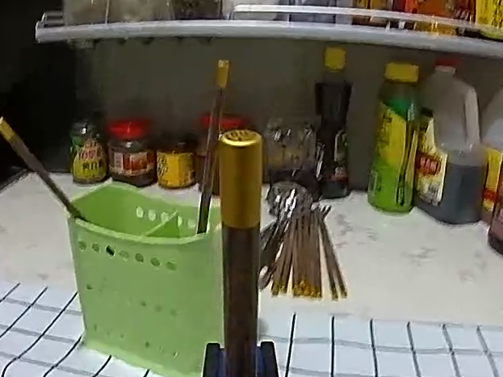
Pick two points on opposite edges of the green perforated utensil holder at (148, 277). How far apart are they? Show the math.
Real size ≈ 15.7 cm
Opposite edges: (144, 195), (147, 367)
Size in pixels = √((147 − 144)² + (367 − 195)²) = 172 px
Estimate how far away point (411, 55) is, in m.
0.74
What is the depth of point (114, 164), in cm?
85.7
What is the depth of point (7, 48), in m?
0.84
